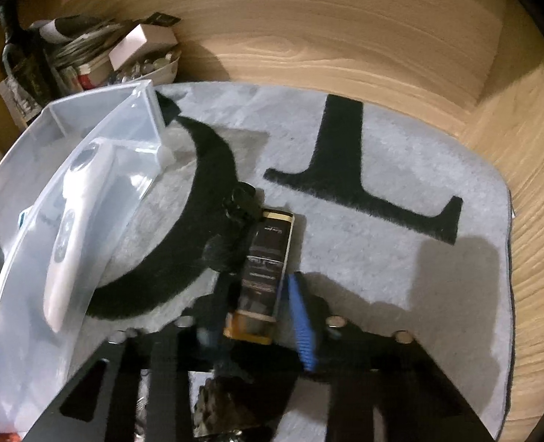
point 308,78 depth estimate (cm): 26
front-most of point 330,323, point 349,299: point 330,323
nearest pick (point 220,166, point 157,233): point 157,233
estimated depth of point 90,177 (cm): 12
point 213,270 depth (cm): 13
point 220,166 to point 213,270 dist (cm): 8
